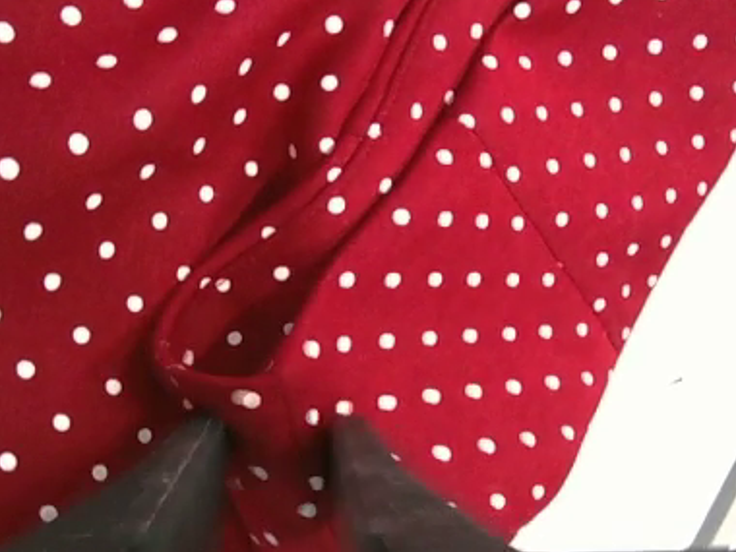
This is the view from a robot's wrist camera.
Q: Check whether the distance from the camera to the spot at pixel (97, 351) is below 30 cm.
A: yes
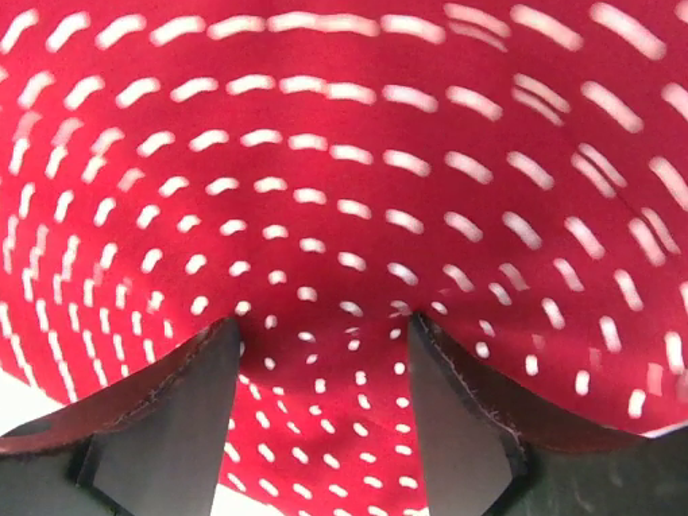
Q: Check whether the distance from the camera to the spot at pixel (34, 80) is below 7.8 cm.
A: no
